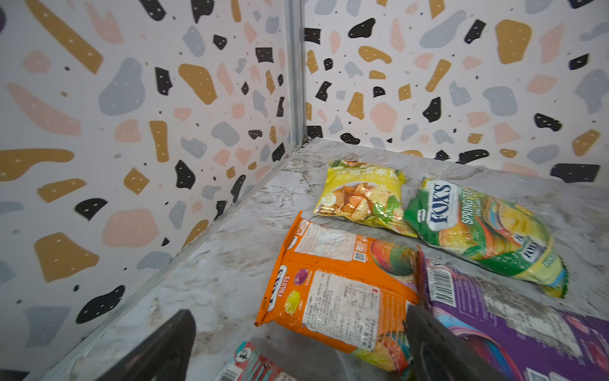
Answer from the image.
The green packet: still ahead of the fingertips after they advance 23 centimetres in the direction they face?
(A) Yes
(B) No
(B) No
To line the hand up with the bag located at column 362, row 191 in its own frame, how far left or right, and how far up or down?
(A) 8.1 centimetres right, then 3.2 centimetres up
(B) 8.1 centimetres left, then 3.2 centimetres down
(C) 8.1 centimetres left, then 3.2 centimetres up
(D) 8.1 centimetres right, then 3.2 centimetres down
(D) 8.1 centimetres right, then 3.2 centimetres down
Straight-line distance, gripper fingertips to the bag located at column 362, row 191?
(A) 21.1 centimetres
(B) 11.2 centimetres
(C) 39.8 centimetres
(A) 21.1 centimetres
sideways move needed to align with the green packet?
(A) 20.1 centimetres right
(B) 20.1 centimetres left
(A) 20.1 centimetres right
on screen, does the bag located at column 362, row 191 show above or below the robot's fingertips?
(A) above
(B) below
(A) above
